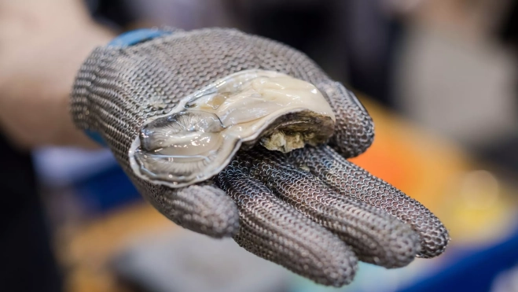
[request] Could you estimate how far the shucked oyster at (229, 127) is from the camera?
[reply] About 362 millimetres
[request] The metal mesh glove at (260, 180) — depth?
[reply] About 369 millimetres
[request] Find the distance between the surface at (297, 68) and the camera.
[reply] About 414 millimetres
[request] Please report the distance between the lens and the surface at (233, 97).
[reply] About 377 millimetres
[request] i need the depth for the surface at (132, 129)
[reply] About 374 millimetres
[request] Can you estimate how far the metal mesh glove at (260, 180) is from the shucked oyster at (229, 127)?
[reply] About 31 millimetres
